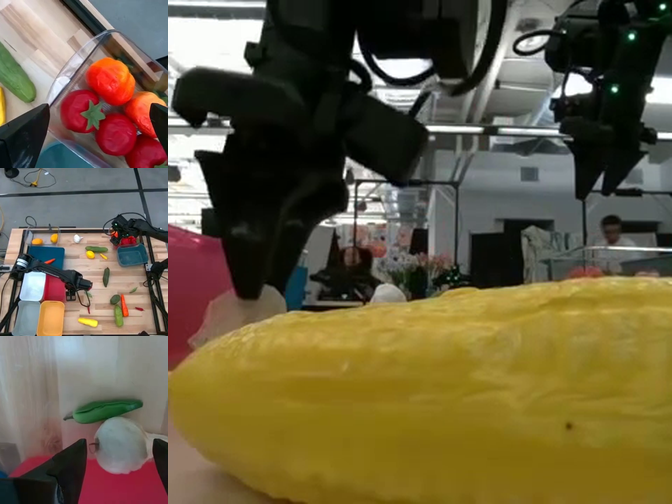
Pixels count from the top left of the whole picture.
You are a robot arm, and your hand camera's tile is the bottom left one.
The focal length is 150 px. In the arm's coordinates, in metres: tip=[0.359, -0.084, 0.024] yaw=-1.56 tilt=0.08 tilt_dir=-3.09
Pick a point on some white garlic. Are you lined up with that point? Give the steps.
White garlic: pixel (121, 444)
Where the gripper would land: (120, 447)
Error right in the picture ≈ 0.001 m
Error up in the picture ≈ 0.004 m
Picture right, in the arm's axes = (cos(yaw), sin(yaw)) = (cos(-1.56), sin(-1.56)) = (0.011, -1.000)
Picture up, in the arm's axes = (-sin(yaw), cos(yaw)) = (1.000, 0.011)
Move = error right × picture right + error up × picture up = 0.001 × (0.011, -1.000) + 0.004 × (1.000, 0.011) = (0.004, -0.001) m
Target = tip + move = (0.359, -0.084) + (0.004, -0.001) = (0.363, -0.085) m
Length of the move = √(0.004² + (-0.001)²) = 0.004 m
Lined up (within 0.02 m)? 0.004 < 0.02, so yes
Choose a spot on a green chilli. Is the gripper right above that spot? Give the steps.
Green chilli: pixel (104, 410)
Where the gripper would land: (120, 447)
Error right in the picture ≈ -0.011 m
Error up in the picture ≈ 0.022 m
Picture right, in the arm's axes = (cos(yaw), sin(yaw)) = (cos(-1.56), sin(-1.56)) = (0.011, -1.000)
Picture up, in the arm's axes = (-sin(yaw), cos(yaw)) = (1.000, 0.011)
Move = error right × picture right + error up × picture up = -0.011 × (0.011, -1.000) + 0.022 × (1.000, 0.011) = (0.022, 0.011) m
Target = tip + move = (0.359, -0.084) + (0.022, 0.011) = (0.381, -0.073) m
Length of the move = √(0.022² + 0.011²) = 0.025 m
Lined up (within 0.02 m)? 0.025 ≥ 0.02, so no
